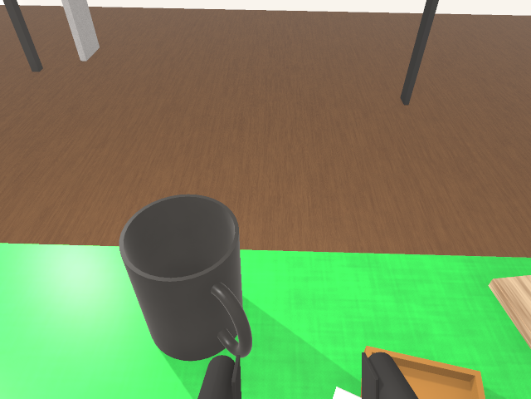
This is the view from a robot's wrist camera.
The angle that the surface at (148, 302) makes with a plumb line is 0 deg.
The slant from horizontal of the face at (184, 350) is 90 deg.
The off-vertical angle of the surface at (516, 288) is 90 deg.
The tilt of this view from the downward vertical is 48 deg.
